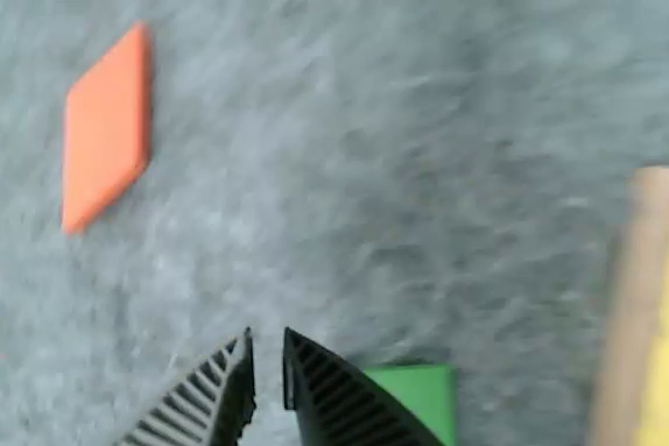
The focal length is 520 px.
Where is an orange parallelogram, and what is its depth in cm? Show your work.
Pixel: (106, 127)
Endpoints: (64, 126), (150, 128)
Size in pixels = √((150 − 64)² + (128 − 126)²) = 86 px
Actual size ≈ 2.8 cm
Distance from the camera = focal length × actual size ÷ size in pixels = 520 × 2.8 ÷ 86 = 16.9 cm
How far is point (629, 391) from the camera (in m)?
0.162
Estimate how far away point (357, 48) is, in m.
0.175
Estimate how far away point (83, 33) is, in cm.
18.3
